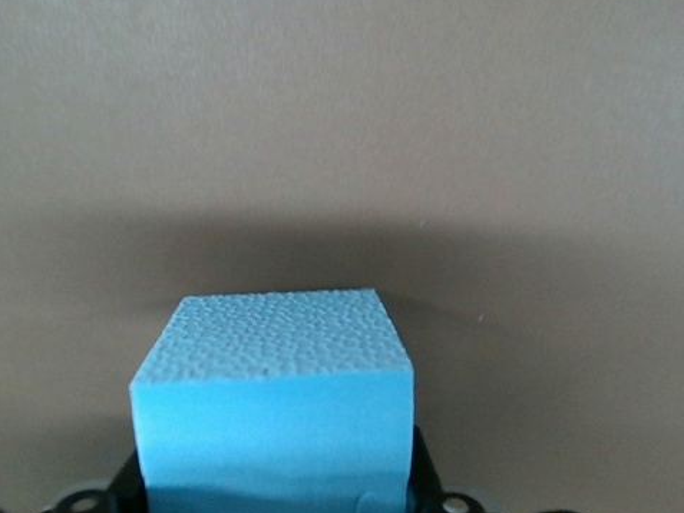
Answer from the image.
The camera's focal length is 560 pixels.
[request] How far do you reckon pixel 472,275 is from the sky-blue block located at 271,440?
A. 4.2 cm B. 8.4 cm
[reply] B. 8.4 cm
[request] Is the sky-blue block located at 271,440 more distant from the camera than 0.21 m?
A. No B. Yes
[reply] A. No
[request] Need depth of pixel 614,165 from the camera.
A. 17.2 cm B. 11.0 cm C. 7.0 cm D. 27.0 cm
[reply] A. 17.2 cm
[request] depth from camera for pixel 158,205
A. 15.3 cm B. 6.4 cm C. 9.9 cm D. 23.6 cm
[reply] A. 15.3 cm
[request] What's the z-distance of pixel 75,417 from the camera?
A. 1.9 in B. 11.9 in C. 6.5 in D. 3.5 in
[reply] C. 6.5 in
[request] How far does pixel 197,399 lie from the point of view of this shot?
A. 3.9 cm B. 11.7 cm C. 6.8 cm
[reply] B. 11.7 cm
